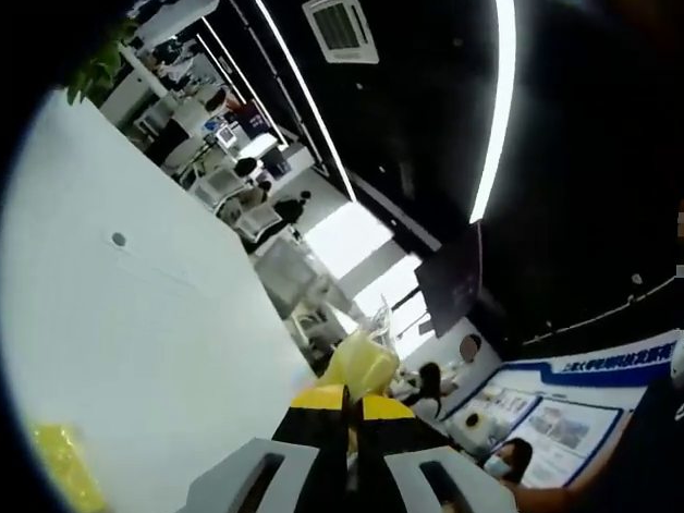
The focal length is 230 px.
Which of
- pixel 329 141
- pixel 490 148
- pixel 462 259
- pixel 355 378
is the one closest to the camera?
pixel 355 378

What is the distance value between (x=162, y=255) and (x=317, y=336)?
6.190 feet

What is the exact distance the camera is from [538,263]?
1.939 metres

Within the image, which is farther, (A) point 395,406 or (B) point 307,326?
(B) point 307,326

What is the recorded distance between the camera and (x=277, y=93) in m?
4.472

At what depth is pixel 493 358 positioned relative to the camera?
3101mm

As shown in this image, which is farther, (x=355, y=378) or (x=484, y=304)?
(x=484, y=304)

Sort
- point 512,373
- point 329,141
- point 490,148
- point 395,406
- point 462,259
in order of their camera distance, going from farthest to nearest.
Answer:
point 329,141
point 512,373
point 490,148
point 462,259
point 395,406

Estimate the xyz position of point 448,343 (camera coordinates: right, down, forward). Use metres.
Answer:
(1.903, 1.538, 3.608)

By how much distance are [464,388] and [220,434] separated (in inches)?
157.74

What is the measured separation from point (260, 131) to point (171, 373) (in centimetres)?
326.3

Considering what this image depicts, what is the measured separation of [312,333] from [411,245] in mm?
3265

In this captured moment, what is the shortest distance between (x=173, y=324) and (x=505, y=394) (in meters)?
3.333

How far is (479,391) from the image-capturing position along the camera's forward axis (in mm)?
2740

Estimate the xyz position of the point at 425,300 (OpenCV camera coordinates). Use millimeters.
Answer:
(331, 170, 863)

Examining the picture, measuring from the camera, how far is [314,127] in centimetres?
467.3

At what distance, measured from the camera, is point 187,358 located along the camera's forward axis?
0.317 meters

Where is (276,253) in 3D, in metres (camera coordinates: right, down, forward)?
(-0.410, -0.024, 1.398)

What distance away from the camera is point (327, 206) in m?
5.599

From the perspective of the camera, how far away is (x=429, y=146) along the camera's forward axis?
96.55 inches

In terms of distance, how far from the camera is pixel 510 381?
7.186 feet

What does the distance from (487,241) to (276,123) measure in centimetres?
615.1

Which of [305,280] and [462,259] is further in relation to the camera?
[305,280]
